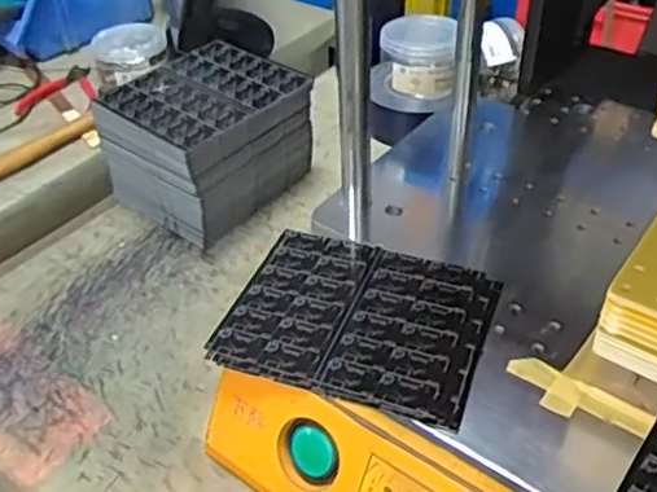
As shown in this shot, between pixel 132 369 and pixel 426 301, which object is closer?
pixel 426 301

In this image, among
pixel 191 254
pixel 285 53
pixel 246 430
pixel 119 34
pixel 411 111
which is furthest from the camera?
pixel 285 53

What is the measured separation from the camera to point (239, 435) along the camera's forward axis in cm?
51.0

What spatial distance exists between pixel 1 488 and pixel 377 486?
27.5 centimetres

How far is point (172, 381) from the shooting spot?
59.0cm

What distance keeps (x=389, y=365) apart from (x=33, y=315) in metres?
0.333

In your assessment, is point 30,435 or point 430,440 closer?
point 430,440

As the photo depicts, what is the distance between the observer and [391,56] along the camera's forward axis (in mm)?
808

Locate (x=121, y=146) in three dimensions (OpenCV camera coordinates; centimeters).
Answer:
(-19.7, -9.4, 70.1)

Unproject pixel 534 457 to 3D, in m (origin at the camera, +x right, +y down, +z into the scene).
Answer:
(0.122, 0.126, 0.444)

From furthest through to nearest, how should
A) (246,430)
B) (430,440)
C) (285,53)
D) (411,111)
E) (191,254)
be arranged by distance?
1. (285,53)
2. (411,111)
3. (191,254)
4. (246,430)
5. (430,440)

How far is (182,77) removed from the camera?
0.701 m

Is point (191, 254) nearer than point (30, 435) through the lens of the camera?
No

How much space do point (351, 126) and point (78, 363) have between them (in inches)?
11.57

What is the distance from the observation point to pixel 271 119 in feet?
2.282

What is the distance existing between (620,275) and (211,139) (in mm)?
357

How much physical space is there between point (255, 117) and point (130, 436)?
298mm

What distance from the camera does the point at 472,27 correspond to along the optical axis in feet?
2.178

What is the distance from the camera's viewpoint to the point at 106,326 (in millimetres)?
634

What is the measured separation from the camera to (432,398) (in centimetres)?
47.3

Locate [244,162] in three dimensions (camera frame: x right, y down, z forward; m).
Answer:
(-0.079, -0.078, 0.694)

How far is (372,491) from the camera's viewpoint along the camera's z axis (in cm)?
46.1

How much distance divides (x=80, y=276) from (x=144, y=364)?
13.2 centimetres
